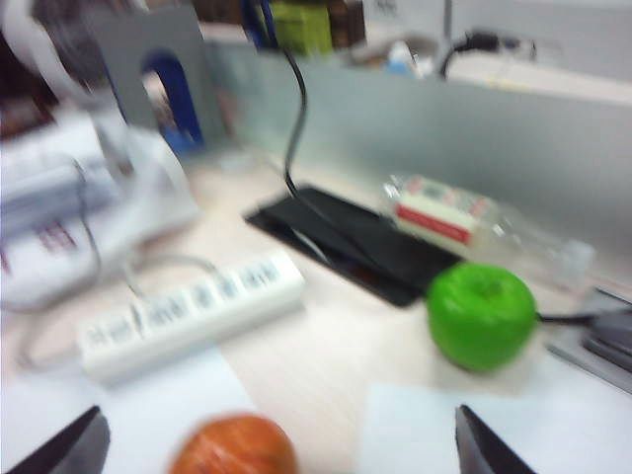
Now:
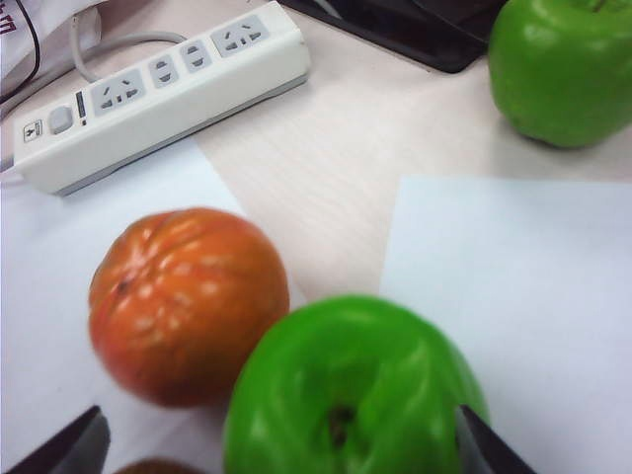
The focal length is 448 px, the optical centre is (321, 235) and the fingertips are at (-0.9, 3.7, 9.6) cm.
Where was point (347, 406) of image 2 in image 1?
out of view
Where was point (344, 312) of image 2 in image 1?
out of view
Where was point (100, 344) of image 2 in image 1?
out of view
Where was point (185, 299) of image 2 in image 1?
out of view
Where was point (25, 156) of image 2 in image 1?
[91, 357]
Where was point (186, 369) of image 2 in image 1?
out of view
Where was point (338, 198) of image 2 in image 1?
[326, 399]
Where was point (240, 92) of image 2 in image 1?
[257, 314]
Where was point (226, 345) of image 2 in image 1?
out of view
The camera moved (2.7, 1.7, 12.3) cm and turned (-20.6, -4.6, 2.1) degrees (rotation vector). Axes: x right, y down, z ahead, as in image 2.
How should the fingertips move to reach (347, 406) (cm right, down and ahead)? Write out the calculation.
In image 1: out of view, so can't triangulate
Depth by eye ≈ 12.3 cm
Right of the camera = (x - centre x) * depth / focal length = (347 - 321) * 12.3 / 448 = 0.7 cm
Down from the camera = (y - centre y) * depth / focal length = (406 - 235) * 12.3 / 448 = 4.7 cm
From the fingertips = (right, down, depth) - fingertips = (0.7, 4.7, 12.3) - (-0.9, 3.7, 9.6) = (1.6, 1.0, 2.7) cm
Between the fingers? no
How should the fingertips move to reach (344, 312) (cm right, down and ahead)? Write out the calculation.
In image 1: out of view, so can't triangulate
Depth by eye ≈ 13.9 cm
Right of the camera = (x - centre x) * depth / focal length = (344 - 321) * 13.9 / 448 = 0.7 cm
Down from the camera = (y - centre y) * depth / focal length = (312 - 235) * 13.9 / 448 = 2.4 cm
From the fingertips = (right, down, depth) - fingertips = (0.7, 2.4, 13.9) - (-0.9, 3.7, 9.6) = (1.6, -1.3, 4.3) cm
Between the fingers? no
